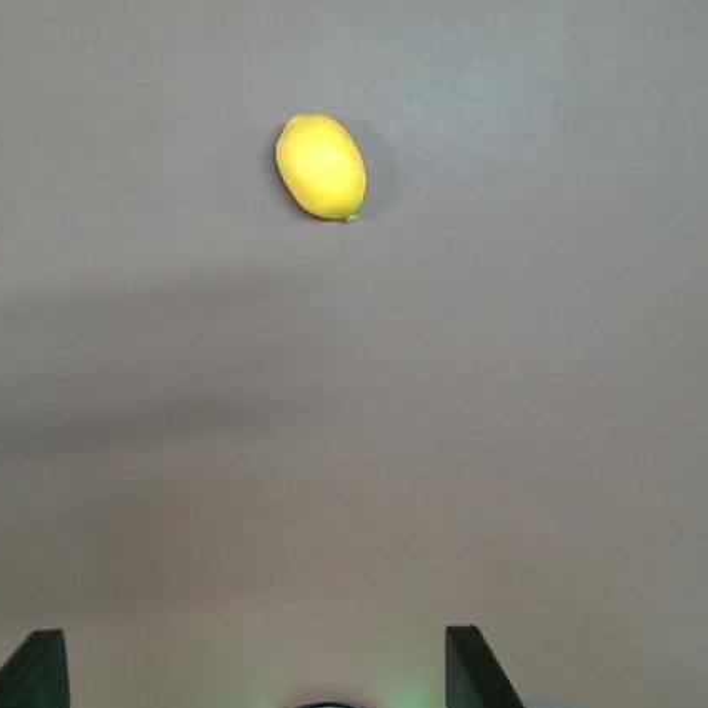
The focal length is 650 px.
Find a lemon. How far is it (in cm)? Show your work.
Position in the image: (317, 154)
Edges: (296, 115), (349, 221)
Size in pixels = sqrt((349 - 296)^2 + (221 - 115)^2) = 119 px
Physical size ≈ 9.1 cm
Distance = focal length * physical size / size in pixels = 650 * 9.1 / 119 = 49.7 cm
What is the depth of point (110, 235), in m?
0.573
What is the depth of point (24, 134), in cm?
54.6
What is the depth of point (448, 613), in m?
0.701
